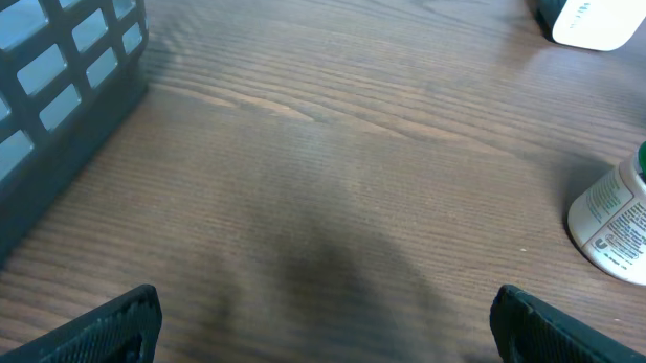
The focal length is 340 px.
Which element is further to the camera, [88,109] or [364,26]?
[364,26]

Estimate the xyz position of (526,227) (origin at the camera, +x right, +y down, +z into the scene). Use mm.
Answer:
(134, 30, 221)

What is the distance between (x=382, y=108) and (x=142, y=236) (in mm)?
196

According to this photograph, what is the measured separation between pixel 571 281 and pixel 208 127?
25.3 centimetres

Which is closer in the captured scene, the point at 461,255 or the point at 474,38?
the point at 461,255

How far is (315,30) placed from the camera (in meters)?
0.341

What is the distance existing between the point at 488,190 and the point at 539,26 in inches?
11.78

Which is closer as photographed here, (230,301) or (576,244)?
(230,301)

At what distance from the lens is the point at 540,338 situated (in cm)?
7.4

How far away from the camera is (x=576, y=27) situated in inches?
14.60

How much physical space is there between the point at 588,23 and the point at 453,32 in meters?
0.146

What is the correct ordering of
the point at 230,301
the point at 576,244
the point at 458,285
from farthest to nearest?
the point at 576,244 > the point at 458,285 > the point at 230,301

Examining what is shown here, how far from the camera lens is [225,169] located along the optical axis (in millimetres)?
220

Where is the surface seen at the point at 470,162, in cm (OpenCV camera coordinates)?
(11.0, -1.4, 25.2)

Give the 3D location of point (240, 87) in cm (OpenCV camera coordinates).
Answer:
(-6.6, -7.5, 27.2)

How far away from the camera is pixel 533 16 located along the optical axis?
1.398ft

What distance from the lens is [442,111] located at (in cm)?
28.5

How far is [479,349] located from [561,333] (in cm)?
12.0

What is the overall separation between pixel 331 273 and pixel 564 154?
0.724 feet

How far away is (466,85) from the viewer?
31.4 cm

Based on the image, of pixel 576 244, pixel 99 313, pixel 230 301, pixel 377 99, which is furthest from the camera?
pixel 377 99

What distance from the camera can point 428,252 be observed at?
0.662ft

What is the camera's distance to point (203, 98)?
0.851 ft
